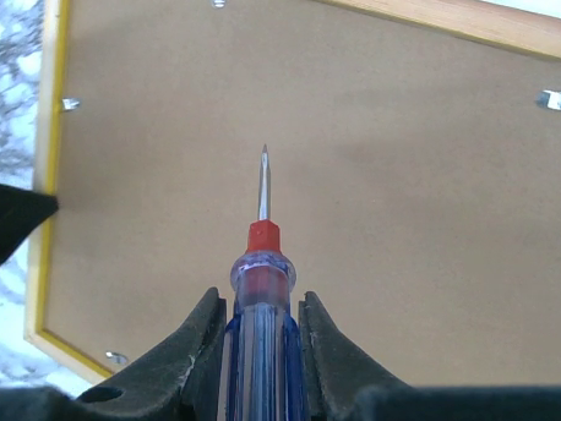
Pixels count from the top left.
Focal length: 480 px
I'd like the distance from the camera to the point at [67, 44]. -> roughly 34.4 centimetres
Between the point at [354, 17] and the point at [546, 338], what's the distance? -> roughly 19.7 centimetres
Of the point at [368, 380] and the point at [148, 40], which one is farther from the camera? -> the point at [148, 40]
